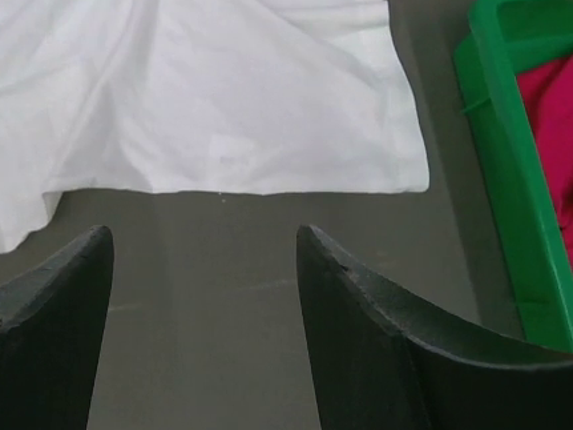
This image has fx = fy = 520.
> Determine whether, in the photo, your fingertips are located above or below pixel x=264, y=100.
Below.
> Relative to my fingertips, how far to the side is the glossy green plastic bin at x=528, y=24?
21.1 cm right.
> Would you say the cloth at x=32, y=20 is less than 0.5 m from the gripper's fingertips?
Yes.
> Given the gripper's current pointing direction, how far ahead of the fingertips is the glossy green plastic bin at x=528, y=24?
21.0 cm.
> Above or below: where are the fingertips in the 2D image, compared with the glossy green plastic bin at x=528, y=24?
Below.
